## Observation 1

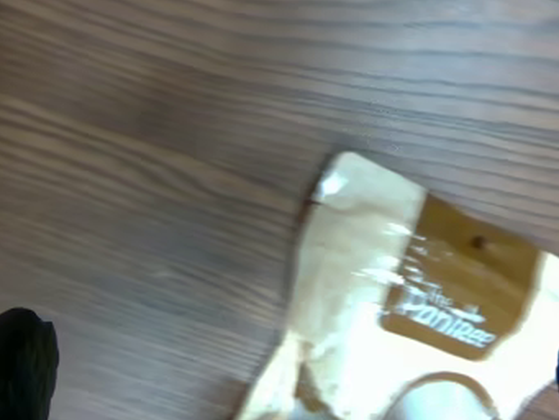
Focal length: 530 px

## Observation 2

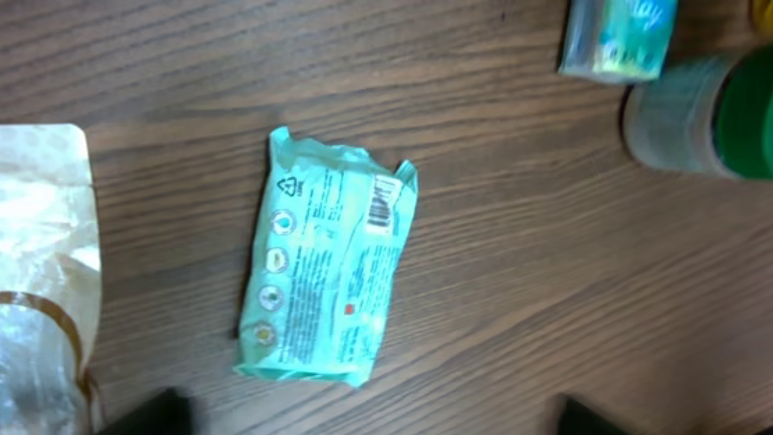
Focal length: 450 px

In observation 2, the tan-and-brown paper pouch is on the left.
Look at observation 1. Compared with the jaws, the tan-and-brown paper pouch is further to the right in the image.
